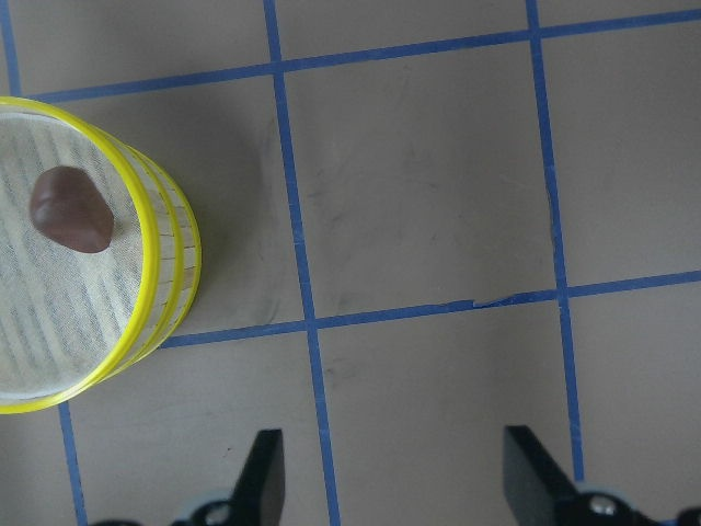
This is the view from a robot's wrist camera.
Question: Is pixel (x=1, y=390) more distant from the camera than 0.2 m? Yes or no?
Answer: yes

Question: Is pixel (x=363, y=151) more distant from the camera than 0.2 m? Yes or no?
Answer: yes

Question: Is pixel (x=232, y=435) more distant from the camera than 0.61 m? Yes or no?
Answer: no

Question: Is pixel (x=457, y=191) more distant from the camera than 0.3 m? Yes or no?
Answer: yes

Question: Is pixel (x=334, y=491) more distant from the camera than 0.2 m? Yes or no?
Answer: yes

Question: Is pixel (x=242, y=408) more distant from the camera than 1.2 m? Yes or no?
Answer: no

